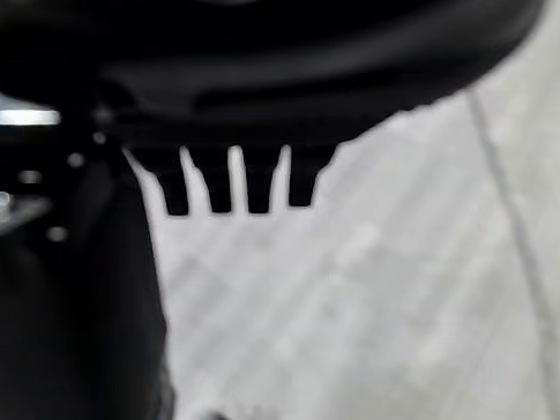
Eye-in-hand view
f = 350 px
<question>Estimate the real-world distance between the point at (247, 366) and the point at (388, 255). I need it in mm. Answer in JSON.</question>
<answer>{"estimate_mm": 326}</answer>
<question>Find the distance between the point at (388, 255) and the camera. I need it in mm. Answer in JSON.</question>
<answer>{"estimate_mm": 670}</answer>
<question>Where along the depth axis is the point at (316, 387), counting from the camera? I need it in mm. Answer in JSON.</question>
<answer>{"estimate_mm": 577}</answer>
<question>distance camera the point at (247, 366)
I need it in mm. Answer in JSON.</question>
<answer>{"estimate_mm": 589}</answer>
